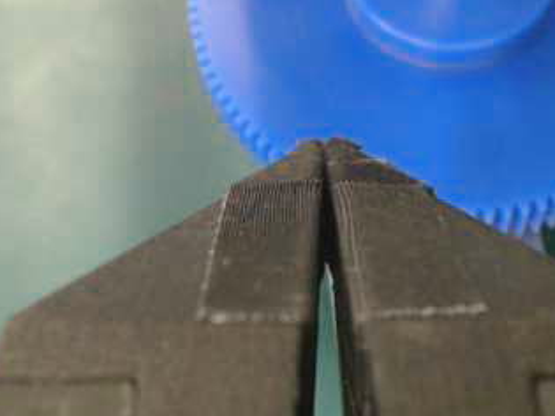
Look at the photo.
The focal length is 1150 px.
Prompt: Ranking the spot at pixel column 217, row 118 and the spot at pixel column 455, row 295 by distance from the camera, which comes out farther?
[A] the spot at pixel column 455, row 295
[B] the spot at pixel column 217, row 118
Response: B

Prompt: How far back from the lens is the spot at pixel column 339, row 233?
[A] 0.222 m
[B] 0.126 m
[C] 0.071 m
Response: B

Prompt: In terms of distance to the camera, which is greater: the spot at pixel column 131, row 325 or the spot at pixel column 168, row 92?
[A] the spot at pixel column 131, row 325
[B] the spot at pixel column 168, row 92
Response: B

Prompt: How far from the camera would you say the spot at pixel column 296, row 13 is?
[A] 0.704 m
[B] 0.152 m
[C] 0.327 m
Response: C

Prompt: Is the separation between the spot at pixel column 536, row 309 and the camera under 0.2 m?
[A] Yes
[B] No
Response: A

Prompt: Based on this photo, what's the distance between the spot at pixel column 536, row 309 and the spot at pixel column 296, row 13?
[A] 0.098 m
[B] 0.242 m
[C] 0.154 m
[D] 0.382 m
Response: B

